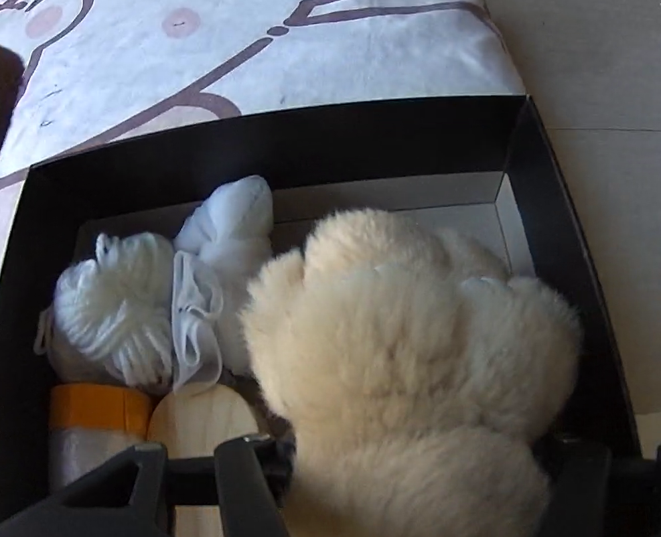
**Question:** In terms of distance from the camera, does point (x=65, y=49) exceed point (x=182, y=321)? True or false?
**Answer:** True

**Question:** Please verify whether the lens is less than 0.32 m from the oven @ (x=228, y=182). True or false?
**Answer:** This photo doesn't show any oven.

